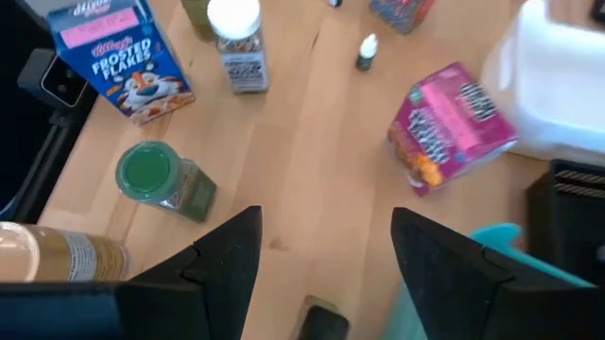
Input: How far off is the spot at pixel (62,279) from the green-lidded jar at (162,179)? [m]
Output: 0.097 m
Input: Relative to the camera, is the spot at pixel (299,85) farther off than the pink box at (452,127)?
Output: Yep
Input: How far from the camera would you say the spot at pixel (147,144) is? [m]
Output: 0.219 m
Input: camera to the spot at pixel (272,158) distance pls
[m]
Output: 0.330 m
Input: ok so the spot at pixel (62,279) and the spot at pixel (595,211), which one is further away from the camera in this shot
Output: The spot at pixel (595,211)
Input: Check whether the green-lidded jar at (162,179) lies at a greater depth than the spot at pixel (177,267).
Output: Yep
